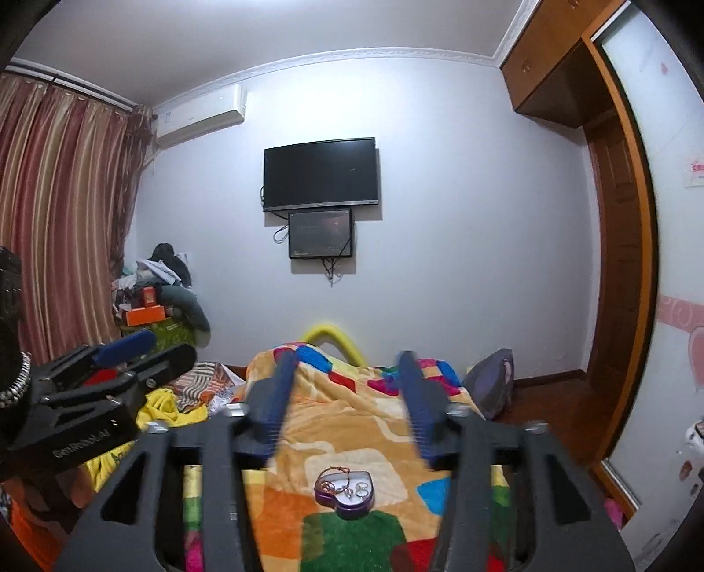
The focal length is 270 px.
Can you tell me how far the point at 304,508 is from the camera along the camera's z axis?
33.2cm

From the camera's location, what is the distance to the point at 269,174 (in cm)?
159.1

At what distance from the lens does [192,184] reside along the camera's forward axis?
174.8 cm

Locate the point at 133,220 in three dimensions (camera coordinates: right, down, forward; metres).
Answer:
(-1.879, -0.632, 1.834)

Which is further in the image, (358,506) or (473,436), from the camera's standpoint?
(358,506)

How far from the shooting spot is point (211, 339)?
73.97 inches

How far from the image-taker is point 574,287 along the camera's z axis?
1474 mm

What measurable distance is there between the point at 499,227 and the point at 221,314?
2013mm

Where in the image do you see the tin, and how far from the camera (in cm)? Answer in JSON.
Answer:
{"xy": [346, 493], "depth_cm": 35.5}

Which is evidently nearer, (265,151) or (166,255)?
(265,151)

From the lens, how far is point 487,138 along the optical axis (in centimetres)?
143.6

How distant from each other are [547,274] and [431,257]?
0.884m

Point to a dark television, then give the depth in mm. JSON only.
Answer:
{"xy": [320, 174], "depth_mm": 1555}

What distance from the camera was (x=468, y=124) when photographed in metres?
1.440

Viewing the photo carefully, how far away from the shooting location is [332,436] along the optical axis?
0.528m

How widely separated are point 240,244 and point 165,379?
1.780m

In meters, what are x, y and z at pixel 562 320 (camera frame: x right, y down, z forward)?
(1.628, 0.220, 1.520)

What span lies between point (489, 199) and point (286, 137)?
1410mm

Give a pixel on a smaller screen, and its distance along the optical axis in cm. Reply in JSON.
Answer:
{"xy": [320, 234], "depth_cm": 159.9}

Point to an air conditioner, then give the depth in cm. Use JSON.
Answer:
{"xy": [200, 117], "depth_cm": 153.1}

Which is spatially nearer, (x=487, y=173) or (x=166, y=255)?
(x=487, y=173)
